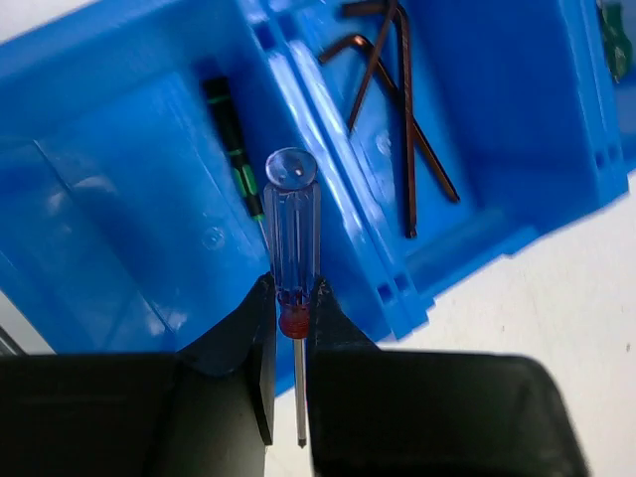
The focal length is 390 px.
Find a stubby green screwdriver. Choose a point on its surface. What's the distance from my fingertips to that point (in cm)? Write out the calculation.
Where the fingertips would meet: at (296, 286), depth ≈ 14.9 cm
Stubby green screwdriver: at (217, 88), depth ≈ 24.8 cm
Forward = object depth - fingertip depth = 24.8 - 14.9 = 9.9 cm
Right of the fingertips ≈ -5.4 cm
Down from the fingertips ≈ -11.5 cm
Distance = √(forward² + right² + down²) = √(9.9² + (-5.4)² + (-11.5)²) = 16.1 cm
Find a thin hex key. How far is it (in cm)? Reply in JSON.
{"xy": [356, 40], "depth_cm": 27.1}
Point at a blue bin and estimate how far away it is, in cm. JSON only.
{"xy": [131, 247], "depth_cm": 26.8}
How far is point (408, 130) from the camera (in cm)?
29.4
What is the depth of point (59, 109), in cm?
20.2
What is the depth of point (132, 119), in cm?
24.9
